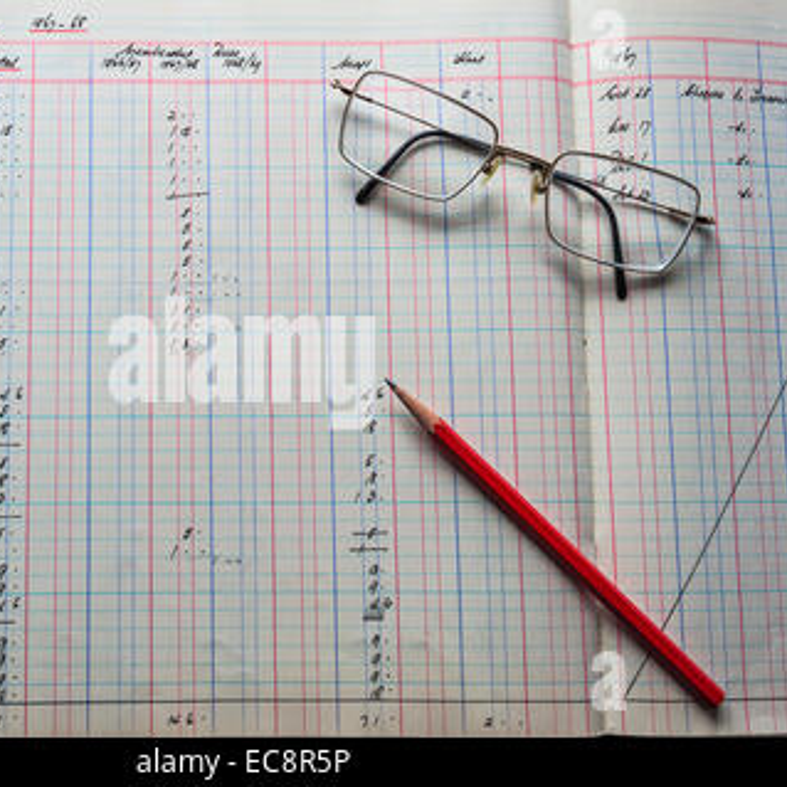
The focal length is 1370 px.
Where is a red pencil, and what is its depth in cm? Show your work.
Location: (563, 551)
Opposite edges: (388, 381), (721, 701)
Size in the image = √((721 − 388)² + (701 − 381)²) = 462 px
Physical size ≈ 15.4 cm
Distance = focal length × physical size / size in the image = 1370 × 15.4 / 462 = 45.7 cm
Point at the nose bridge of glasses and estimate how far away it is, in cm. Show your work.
Location: (524, 159)
Opposite edges: (489, 156), (551, 178)
Size in the image = √((551 − 489)² + (178 − 156)²) = 66 px
Physical size ≈ 2.3 cm
Distance = focal length × physical size / size in the image = 1370 × 2.3 / 66 = 47.7 cm
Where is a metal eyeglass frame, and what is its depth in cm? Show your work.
Location: (534, 164)
Opposite edges: (331, 85), (687, 238)
Size in the image = √((687 − 331)² + (238 − 85)²) = 387 px
Physical size ≈ 13.4 cm
Distance = focal length × physical size / size in the image = 1370 × 13.4 / 387 = 47.4 cm
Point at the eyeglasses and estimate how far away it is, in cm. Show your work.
Location: (472, 146)
Opposite edges: (334, 87), (689, 235)
Size in the image = √((689 − 334)² + (235 − 87)²) = 385 px
Physical size ≈ 13.4 cm
Distance = focal length × physical size / size in the image = 1370 × 13.4 / 385 = 47.7 cm
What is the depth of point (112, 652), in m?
0.460
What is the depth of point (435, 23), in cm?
48.4
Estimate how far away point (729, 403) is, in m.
0.471
